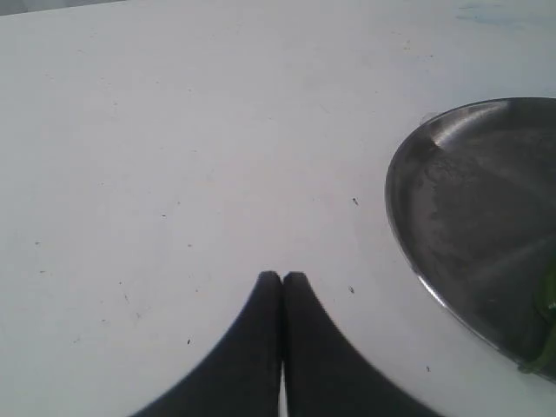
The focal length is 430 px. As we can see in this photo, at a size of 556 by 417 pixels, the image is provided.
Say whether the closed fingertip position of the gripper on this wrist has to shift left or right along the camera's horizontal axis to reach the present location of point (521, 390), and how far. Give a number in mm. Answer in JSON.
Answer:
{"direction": "right", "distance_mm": 115}

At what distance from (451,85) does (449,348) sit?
0.893 ft

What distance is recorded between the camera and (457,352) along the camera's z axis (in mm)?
221

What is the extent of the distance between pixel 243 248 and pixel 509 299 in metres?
0.158

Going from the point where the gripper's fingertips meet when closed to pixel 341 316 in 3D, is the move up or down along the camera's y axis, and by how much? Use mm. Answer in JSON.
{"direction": "down", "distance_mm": 39}

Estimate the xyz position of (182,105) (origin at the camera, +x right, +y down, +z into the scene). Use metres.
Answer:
(-0.090, -0.080, 0.409)

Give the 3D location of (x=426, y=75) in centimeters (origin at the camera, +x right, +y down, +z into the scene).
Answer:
(14.9, -11.3, 42.8)

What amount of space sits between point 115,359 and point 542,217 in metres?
0.277

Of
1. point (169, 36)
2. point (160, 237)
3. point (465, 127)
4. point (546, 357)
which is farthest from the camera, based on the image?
point (169, 36)

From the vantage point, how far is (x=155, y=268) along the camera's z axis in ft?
0.884

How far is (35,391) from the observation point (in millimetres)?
218

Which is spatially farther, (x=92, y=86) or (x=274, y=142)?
(x=92, y=86)

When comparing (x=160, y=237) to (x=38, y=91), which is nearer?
(x=160, y=237)

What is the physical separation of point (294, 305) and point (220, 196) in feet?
0.736

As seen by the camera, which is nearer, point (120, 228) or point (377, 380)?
point (377, 380)

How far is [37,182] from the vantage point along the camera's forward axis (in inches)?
13.16

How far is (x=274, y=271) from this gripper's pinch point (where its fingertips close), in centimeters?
14.3

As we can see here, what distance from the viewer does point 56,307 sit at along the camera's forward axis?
25.3 cm

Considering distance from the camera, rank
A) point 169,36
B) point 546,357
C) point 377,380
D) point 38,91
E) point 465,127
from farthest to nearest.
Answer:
point 169,36 → point 38,91 → point 465,127 → point 546,357 → point 377,380

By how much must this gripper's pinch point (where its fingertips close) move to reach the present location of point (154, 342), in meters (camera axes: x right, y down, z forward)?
(-0.068, 0.052, 0.114)

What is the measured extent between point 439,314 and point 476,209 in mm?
92

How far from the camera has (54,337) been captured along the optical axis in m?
0.239

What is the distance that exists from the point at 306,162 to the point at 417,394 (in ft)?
0.599

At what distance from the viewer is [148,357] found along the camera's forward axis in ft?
0.747

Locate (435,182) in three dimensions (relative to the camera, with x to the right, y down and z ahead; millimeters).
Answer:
(117, -4, 315)

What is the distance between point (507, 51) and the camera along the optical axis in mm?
452

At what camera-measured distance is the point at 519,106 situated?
1.208ft
